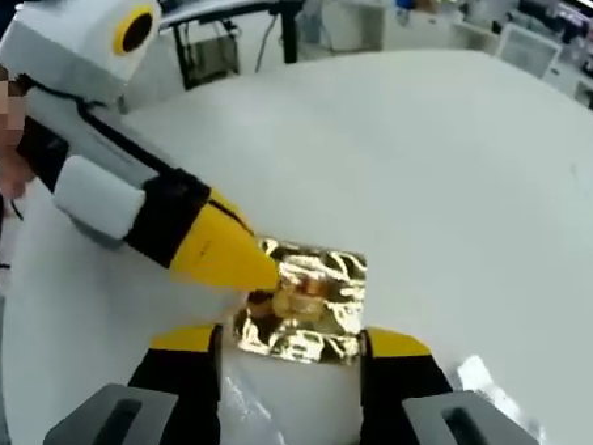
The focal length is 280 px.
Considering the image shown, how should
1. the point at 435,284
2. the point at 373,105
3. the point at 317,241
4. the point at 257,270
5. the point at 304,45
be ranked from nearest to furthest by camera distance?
the point at 257,270 → the point at 435,284 → the point at 317,241 → the point at 373,105 → the point at 304,45

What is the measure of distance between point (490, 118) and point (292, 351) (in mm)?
363

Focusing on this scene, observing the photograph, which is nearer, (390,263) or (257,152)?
(390,263)

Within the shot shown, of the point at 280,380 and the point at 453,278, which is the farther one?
the point at 453,278

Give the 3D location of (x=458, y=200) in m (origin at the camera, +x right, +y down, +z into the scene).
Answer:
(0.123, -0.014, 0.183)

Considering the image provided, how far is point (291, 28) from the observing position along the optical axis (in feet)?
1.78

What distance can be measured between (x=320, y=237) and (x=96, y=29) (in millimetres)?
162

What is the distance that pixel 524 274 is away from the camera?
0.14 m

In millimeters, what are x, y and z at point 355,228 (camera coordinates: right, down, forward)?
(37, 4, 173)

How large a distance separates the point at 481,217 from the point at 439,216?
0.04 metres

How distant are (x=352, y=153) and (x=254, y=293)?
15.1cm

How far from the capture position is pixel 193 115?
302 millimetres

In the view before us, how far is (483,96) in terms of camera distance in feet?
1.11

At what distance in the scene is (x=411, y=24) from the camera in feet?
5.88

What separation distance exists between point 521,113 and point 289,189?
405mm

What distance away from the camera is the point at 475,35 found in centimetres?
154.9

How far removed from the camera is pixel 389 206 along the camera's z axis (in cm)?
18.4

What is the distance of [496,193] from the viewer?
0.19m

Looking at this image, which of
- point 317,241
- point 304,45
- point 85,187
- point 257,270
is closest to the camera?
point 85,187

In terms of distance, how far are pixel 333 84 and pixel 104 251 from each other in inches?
13.46

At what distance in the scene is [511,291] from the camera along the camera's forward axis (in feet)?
0.42

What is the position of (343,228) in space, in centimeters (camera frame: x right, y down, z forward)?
(3.0, 0.4, 17.3)

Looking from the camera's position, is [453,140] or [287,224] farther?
[453,140]
